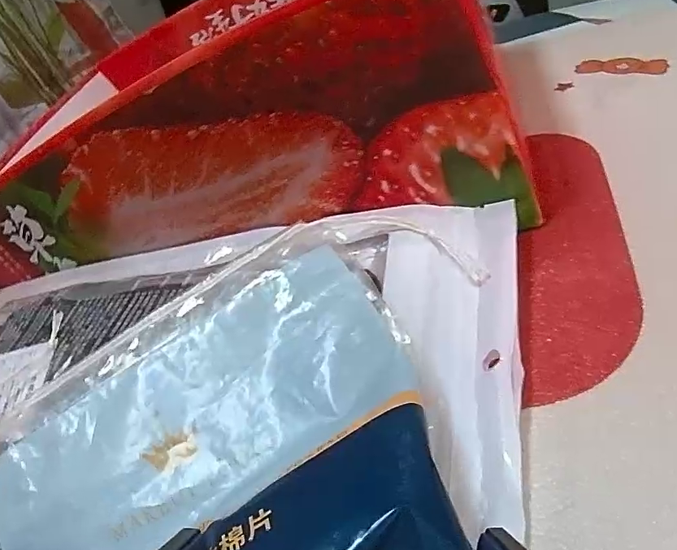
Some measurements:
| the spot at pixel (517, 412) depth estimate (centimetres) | 18.5 |
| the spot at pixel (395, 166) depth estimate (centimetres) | 25.0 |
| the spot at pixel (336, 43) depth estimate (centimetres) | 21.7 |
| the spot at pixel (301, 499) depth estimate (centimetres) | 13.7 |
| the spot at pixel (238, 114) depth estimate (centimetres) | 24.3 |
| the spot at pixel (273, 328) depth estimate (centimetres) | 17.8 |
